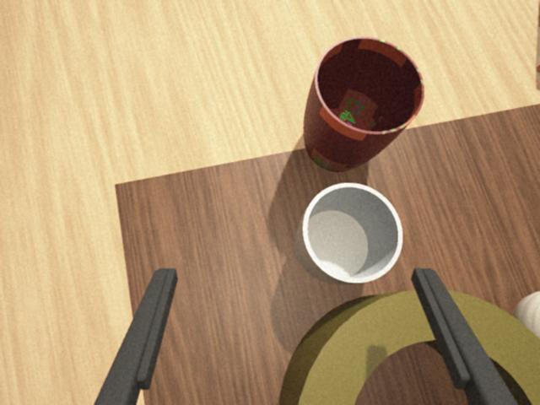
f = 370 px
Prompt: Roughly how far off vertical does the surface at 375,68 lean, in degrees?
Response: 2 deg

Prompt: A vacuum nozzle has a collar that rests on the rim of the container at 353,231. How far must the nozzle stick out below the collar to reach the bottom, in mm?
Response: 35 mm

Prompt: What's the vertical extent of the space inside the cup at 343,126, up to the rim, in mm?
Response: 55 mm

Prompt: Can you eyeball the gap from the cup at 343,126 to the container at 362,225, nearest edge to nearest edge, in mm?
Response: 16 mm

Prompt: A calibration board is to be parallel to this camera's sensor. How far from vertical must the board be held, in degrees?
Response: 73 deg

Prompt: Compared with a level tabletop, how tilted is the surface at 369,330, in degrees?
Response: 0 deg

